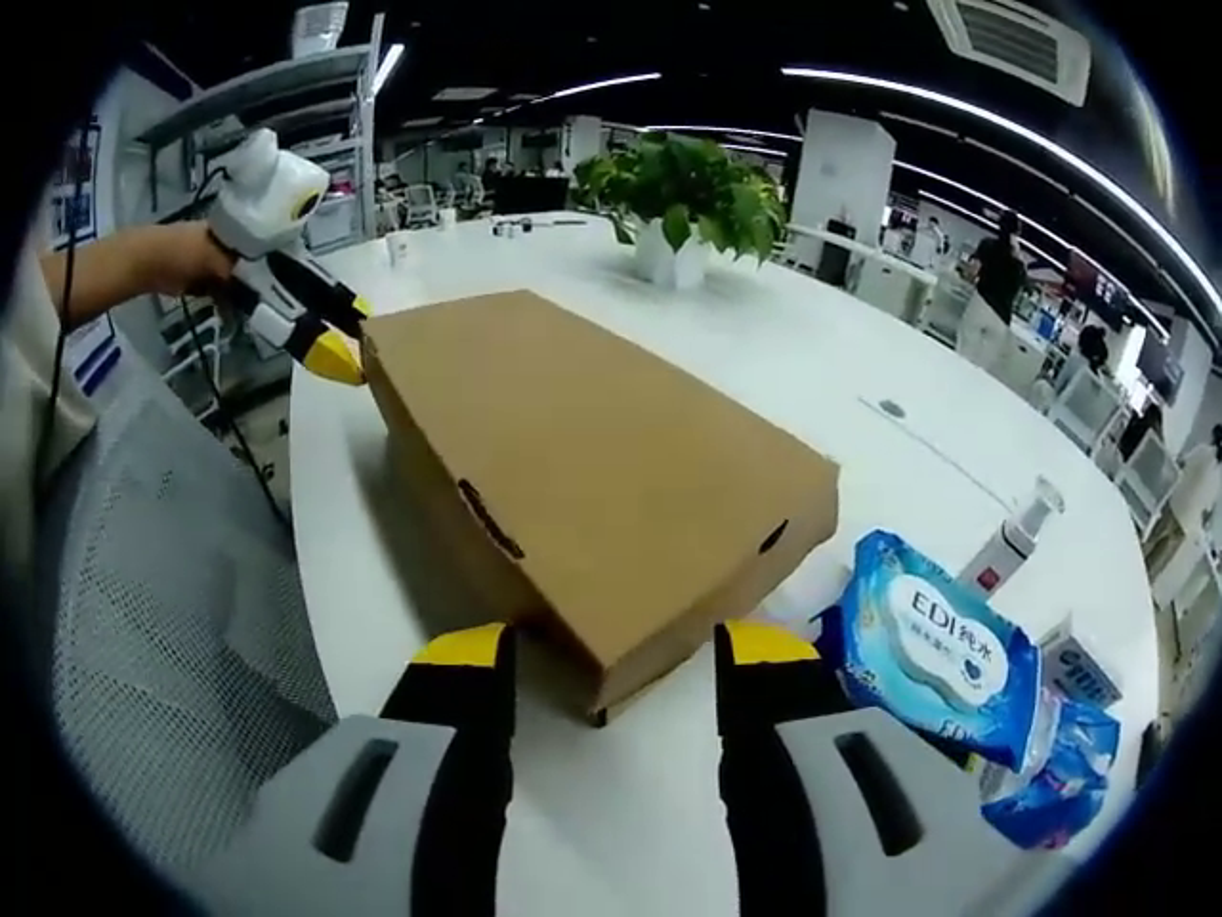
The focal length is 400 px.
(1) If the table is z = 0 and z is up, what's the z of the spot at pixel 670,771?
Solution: Relative to the table, the height of the spot at pixel 670,771 is 0.0 cm.
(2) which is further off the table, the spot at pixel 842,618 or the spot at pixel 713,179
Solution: Of the spot at pixel 842,618 and the spot at pixel 713,179, the spot at pixel 713,179 is higher.
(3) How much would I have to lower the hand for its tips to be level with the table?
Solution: The fingertips are 8.0 cm off the table.
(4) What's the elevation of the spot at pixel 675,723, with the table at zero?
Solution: The spot at pixel 675,723 is 0.0 cm above the table.
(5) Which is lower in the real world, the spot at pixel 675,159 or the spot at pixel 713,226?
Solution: Of the spot at pixel 675,159 and the spot at pixel 713,226, the spot at pixel 713,226 is lower.
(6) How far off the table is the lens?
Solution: The lens's height over the table is 20.3 cm.
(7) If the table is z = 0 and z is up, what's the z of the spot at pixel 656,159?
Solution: Relative to the table, the height of the spot at pixel 656,159 is 23.2 cm.
